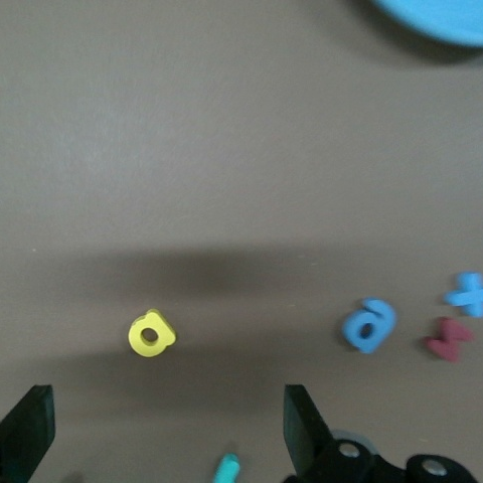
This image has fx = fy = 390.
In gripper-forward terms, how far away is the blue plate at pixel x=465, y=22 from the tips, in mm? approximately 70 millimeters
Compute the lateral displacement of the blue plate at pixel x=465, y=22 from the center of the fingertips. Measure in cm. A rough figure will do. right: 16 centimeters
